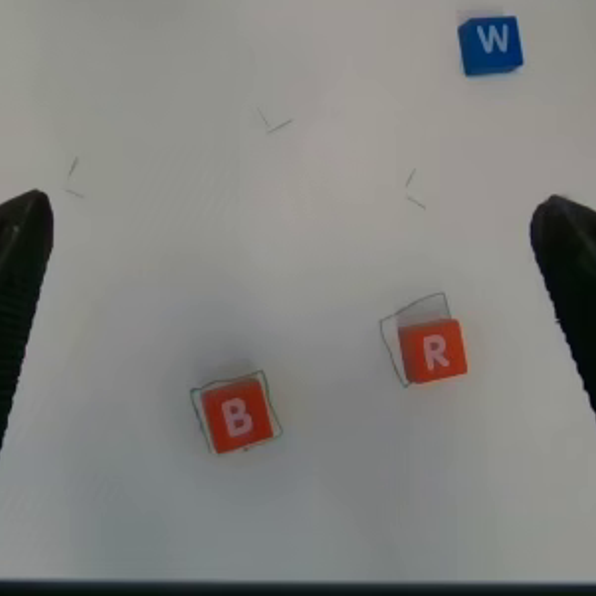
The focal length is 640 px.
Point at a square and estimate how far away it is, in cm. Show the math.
Pixel: (490, 34)
Edges: (462, 49), (519, 41)
Apparent size = √((519 - 462)² + (49 - 41)²) = 58 px
Real size ≈ 3.3 cm
Distance = focal length · real size / apparent size = 640 · 3.3 / 58 = 36.4 cm
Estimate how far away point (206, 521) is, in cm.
32.4
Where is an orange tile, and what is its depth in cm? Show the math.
Pixel: (432, 345)
Edges: (402, 357), (462, 346)
Apparent size = √((462 - 402)² + (357 - 346)²) = 61 px
Real size ≈ 3.3 cm
Distance = focal length · real size / apparent size = 640 · 3.3 / 61 = 34.6 cm
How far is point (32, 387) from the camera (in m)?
0.314
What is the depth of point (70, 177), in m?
0.326
